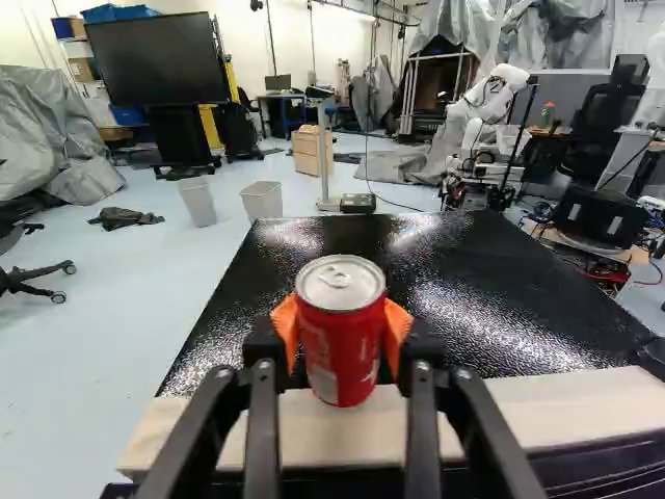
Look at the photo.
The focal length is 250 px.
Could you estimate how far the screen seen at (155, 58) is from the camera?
around 278.9cm

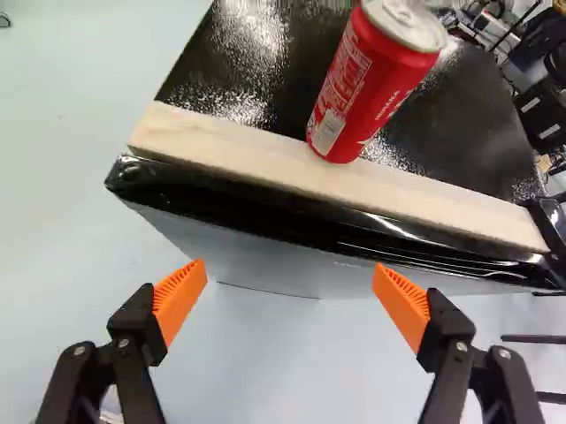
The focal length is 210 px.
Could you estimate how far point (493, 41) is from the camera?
around 139.0cm

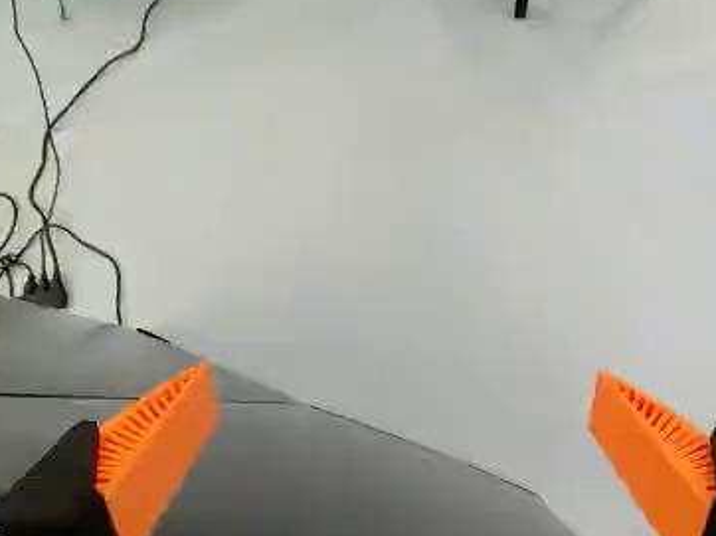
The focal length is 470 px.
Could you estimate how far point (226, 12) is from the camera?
around 128.9cm

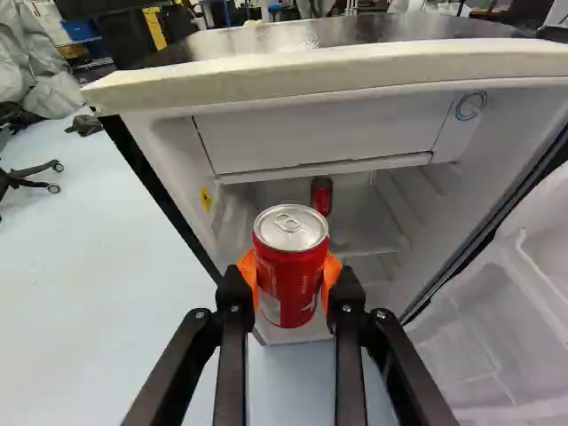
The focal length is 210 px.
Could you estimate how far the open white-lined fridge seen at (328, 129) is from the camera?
around 26.3cm

